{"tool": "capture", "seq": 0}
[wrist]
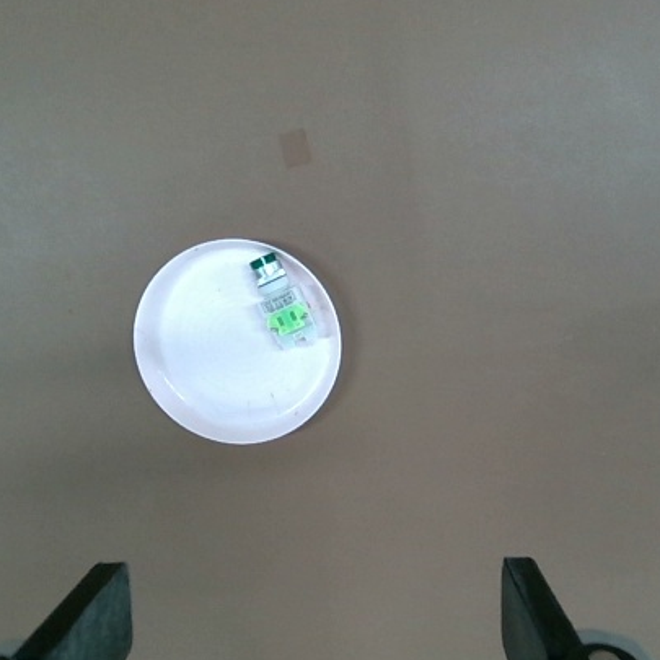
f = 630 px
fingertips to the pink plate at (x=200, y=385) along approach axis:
41.7 cm
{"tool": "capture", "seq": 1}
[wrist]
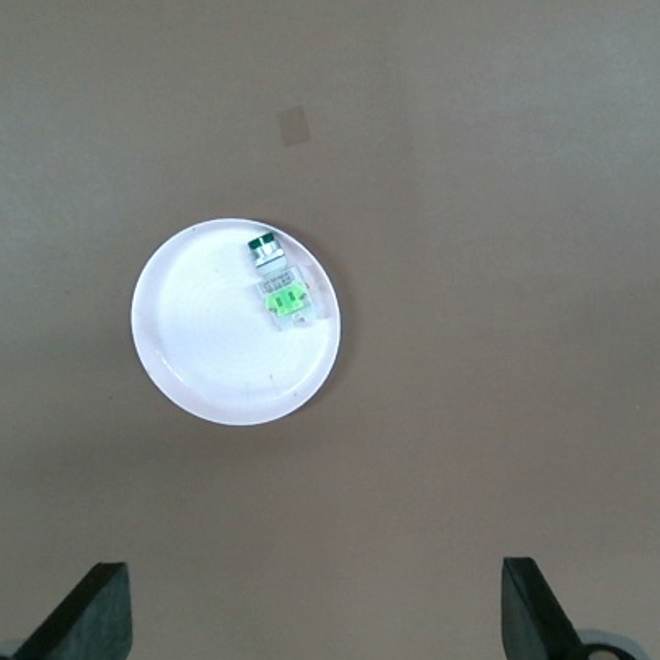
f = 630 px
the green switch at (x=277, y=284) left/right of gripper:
left
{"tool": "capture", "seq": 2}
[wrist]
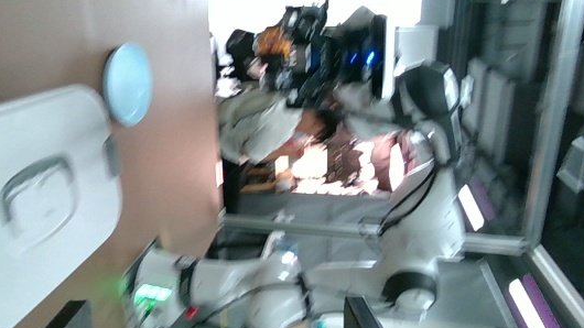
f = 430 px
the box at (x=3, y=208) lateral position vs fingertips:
left 25.3 cm
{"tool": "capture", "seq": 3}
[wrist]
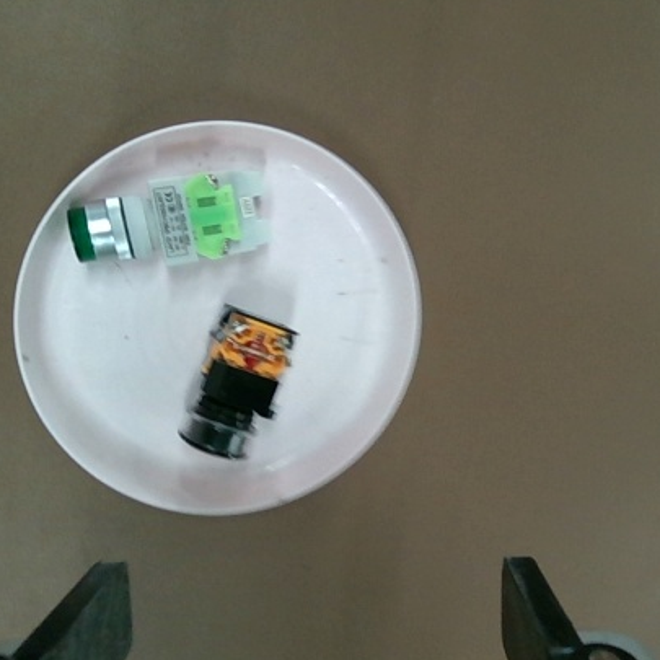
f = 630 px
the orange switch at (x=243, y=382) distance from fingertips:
13.6 cm
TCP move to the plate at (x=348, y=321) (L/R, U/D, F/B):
right 0.4 cm, then up 5.4 cm, then forward 16.8 cm
